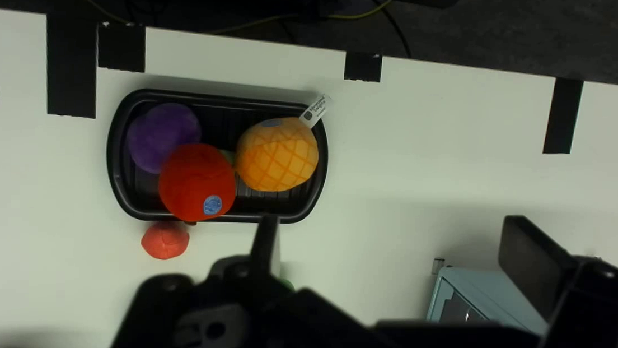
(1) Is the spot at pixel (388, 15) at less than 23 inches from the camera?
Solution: no
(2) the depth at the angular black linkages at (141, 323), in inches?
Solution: ~4 inches
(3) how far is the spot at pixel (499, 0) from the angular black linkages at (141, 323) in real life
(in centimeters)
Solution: ~153 centimeters
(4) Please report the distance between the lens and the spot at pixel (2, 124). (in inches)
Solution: ~18 inches
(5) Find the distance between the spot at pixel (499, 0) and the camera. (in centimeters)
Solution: ~134 centimeters
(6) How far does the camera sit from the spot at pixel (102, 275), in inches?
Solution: ~20 inches
